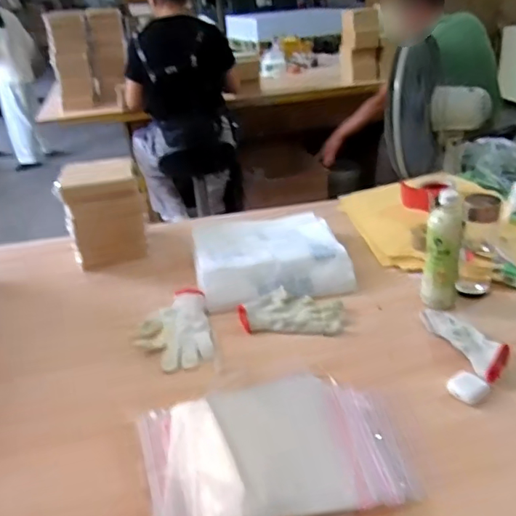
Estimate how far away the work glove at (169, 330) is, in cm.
92.6
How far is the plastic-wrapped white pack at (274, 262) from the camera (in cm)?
111.7
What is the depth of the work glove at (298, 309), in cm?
94.9
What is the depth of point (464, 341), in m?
0.822
